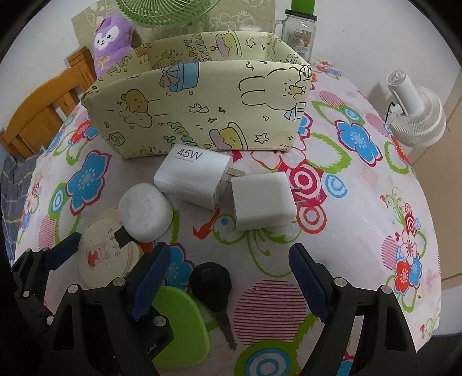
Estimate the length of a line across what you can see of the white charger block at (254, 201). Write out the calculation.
True size ≈ 4.4 cm
Endpoints: (234, 204), (292, 197)
Size in the image = √((292 − 234)² + (204 − 197)²) = 58 px
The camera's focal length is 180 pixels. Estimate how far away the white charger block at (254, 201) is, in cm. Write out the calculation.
Depth = focal length × true size / size in the image = 180 × 4.4 / 58 = 13.7 cm
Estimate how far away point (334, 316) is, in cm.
4.8
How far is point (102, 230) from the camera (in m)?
0.137
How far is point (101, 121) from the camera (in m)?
0.121
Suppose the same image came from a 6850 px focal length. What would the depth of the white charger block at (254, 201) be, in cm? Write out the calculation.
Depth = focal length × true size / size in the image = 6850 × 4.4 / 58 = 519.7 cm
